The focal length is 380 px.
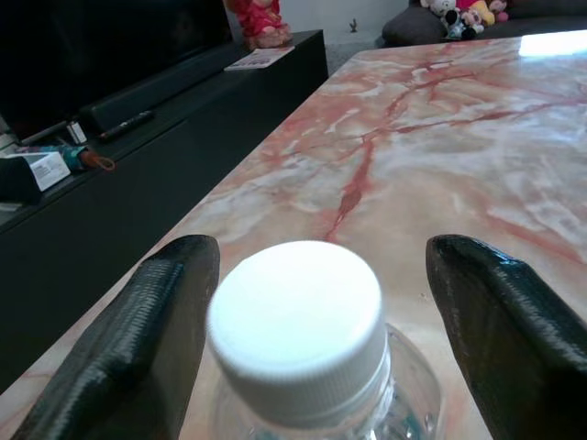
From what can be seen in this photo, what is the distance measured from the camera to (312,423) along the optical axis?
65mm

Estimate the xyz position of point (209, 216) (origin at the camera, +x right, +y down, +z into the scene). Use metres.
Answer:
(-0.079, 0.000, 0.337)

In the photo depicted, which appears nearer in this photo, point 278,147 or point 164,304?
point 164,304

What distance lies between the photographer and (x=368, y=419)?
6.9cm

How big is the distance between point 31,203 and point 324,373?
0.924 metres

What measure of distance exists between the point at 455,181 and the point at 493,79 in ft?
0.820

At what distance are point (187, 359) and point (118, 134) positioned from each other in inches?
42.08

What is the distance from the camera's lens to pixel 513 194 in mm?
278

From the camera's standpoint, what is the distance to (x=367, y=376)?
63 mm

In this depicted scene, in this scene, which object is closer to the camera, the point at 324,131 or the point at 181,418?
the point at 181,418

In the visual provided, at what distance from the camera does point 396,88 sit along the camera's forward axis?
50.8cm

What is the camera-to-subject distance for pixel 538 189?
278mm

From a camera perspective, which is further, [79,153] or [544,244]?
[79,153]

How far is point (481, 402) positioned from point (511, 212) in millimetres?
223

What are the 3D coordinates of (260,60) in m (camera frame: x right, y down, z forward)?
(-0.138, -0.592, 1.403)

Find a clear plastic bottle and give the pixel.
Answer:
[307, 368]

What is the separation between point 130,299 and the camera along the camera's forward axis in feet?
0.210

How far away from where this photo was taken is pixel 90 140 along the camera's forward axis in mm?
1011
